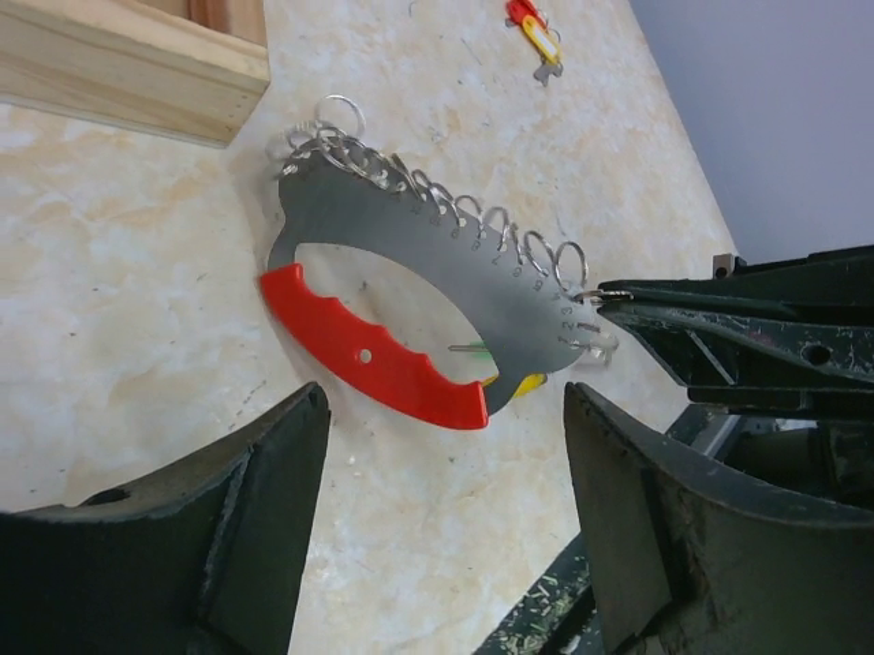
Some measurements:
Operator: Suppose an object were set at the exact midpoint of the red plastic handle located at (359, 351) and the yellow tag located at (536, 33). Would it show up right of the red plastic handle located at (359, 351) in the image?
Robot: yes
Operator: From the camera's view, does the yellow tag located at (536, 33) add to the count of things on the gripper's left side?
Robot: no
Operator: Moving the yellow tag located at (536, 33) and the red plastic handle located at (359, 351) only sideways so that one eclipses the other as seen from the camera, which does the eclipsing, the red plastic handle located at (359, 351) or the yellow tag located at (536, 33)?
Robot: the red plastic handle
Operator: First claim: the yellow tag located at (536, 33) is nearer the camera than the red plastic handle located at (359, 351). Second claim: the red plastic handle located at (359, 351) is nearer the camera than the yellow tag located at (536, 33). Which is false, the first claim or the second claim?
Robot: the first claim
